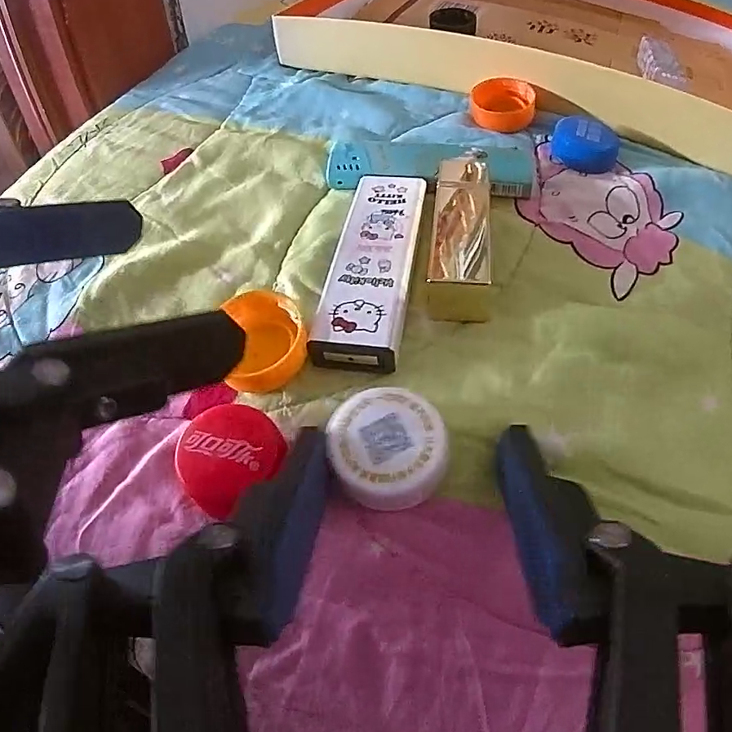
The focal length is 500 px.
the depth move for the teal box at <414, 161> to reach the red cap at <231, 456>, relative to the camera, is closer
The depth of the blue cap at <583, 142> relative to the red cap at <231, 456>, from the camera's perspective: farther.
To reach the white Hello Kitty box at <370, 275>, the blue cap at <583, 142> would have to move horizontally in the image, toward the left.
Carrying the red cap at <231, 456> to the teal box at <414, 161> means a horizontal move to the right in the frame.
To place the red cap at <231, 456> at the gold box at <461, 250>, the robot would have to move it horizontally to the right in the image.
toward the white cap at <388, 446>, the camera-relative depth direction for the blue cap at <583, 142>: closer
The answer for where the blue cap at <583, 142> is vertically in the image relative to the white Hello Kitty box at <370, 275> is up.
